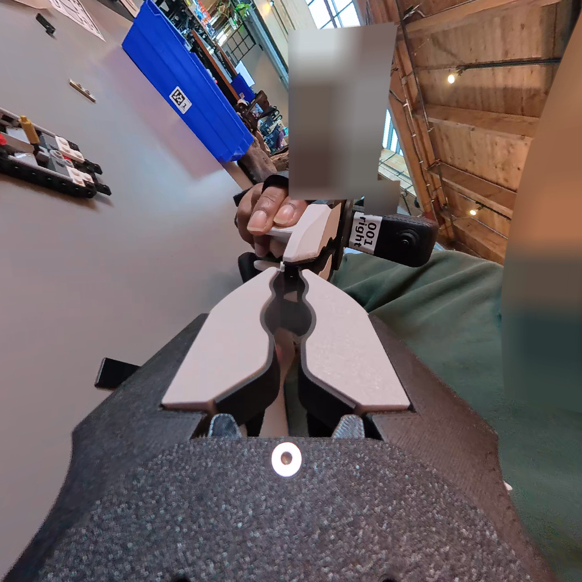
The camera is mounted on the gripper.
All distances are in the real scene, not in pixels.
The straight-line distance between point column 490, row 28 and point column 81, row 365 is 4712 millimetres.
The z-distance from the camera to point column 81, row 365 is 134 millimetres.
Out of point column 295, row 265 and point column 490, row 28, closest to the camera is point column 295, row 265.
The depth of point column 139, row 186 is 270 millimetres.
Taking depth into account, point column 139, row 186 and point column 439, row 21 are 4797 millimetres apart.
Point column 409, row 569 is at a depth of 37 millimetres.
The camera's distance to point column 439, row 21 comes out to 3093 millimetres.
